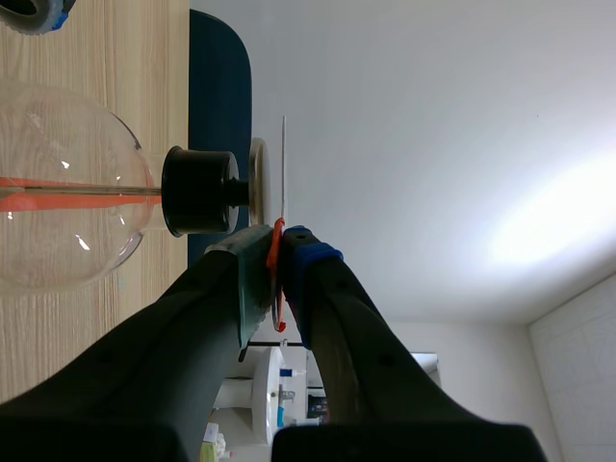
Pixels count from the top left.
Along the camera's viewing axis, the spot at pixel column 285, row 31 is 94 centimetres out.
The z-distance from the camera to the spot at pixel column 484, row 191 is 140 centimetres.
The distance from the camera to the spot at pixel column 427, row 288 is 209 centimetres.
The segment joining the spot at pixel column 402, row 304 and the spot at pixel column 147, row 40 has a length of 215 centimetres.
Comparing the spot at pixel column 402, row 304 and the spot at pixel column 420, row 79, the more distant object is the spot at pixel column 402, row 304.
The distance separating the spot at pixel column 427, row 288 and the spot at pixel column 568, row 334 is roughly 88 centimetres.
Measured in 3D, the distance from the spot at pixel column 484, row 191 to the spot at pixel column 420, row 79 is 57 centimetres.
